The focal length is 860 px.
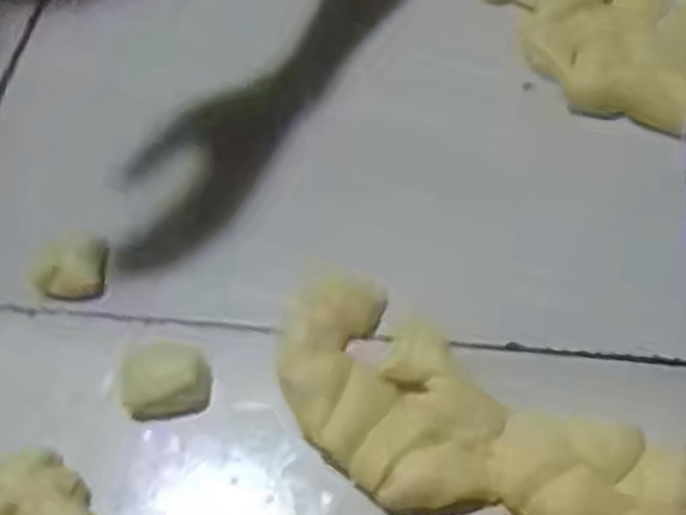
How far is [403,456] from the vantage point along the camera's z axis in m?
0.449

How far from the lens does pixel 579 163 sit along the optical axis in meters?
0.599

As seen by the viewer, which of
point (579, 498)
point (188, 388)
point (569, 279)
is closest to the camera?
point (579, 498)

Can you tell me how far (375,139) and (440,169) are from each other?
0.164 ft

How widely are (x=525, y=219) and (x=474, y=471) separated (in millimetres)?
215

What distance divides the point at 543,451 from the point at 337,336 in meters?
0.142

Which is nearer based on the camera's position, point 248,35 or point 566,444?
point 566,444

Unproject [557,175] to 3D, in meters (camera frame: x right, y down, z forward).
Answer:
(0.152, -0.058, 0.600)

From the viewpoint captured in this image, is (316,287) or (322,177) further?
(322,177)

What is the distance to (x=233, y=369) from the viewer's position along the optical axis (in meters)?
0.531

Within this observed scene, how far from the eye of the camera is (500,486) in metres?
0.446

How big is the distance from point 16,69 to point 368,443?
405 millimetres

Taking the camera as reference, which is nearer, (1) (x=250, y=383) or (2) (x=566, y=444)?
(2) (x=566, y=444)

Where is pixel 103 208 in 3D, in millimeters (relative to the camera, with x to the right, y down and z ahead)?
(-164, -32, 632)

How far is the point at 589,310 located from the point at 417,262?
12.4 cm

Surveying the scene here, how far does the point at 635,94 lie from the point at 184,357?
0.359 m

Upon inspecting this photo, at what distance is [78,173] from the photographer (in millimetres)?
644

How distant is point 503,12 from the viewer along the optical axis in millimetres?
662

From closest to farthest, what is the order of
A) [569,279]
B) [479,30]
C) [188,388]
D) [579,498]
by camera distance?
[579,498]
[188,388]
[569,279]
[479,30]

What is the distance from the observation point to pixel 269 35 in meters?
0.701

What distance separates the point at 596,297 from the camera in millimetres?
581

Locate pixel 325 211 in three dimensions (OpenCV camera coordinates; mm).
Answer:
(-10, -30, 596)

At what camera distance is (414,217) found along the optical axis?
1.968 ft
